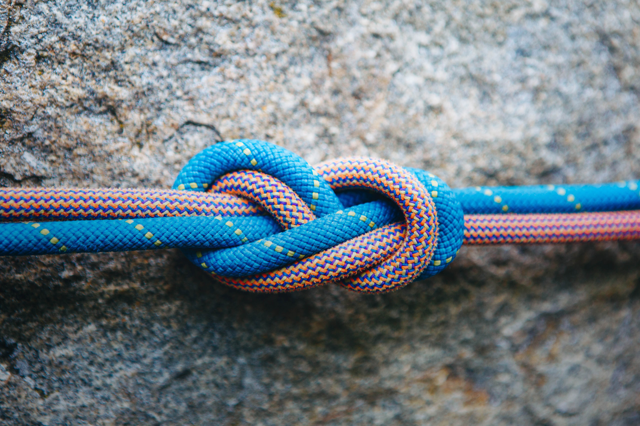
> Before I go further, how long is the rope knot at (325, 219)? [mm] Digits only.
92
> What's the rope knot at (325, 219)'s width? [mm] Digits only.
39
